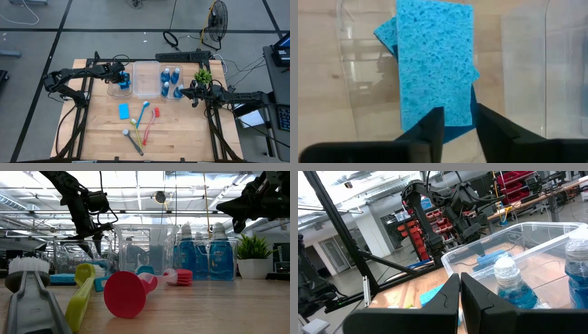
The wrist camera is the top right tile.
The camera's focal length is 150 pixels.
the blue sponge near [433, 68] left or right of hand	left
